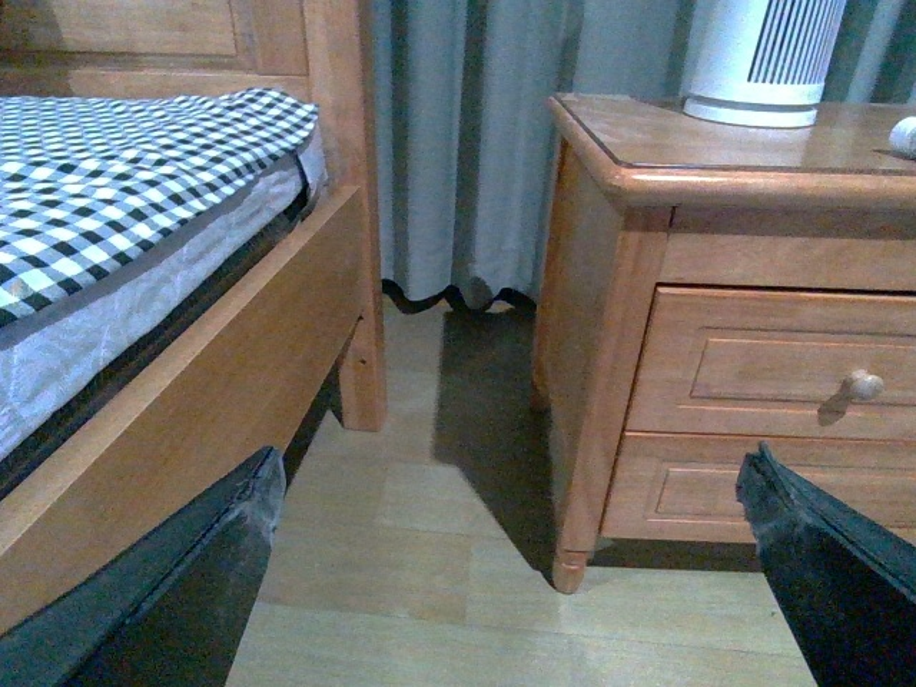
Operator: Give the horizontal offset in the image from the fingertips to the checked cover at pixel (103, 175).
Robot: 8.8in left
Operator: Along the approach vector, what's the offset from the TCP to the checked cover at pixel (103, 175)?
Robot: 10.8in
